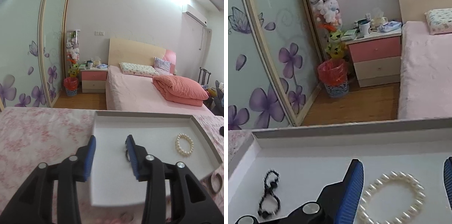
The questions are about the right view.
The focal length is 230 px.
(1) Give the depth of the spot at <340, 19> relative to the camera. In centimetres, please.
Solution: 202.0 cm
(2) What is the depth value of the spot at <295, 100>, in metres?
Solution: 1.895 m
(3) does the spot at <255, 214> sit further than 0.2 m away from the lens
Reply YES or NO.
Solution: YES
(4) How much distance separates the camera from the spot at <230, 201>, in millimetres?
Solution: 291 mm
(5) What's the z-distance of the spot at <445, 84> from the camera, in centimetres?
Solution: 94.2 cm
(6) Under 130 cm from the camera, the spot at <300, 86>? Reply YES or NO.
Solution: NO
